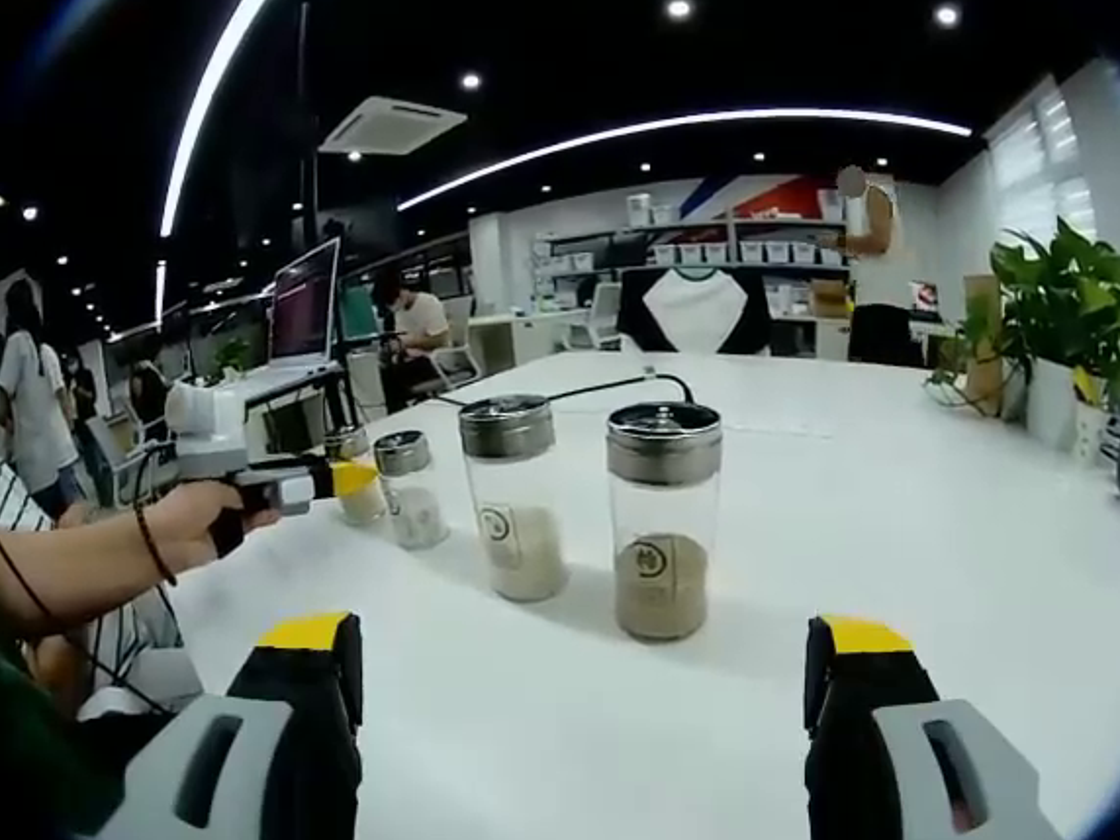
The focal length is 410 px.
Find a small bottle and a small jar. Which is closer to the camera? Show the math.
Small bottle: at (363, 506), depth ≈ 34.2 cm
Small jar: at (506, 431), depth ≈ 21.1 cm
Comparison: 21.1 < 34.2
Closer to the camera: small jar
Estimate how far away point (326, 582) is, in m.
0.261
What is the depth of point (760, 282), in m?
1.105
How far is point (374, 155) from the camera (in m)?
3.001
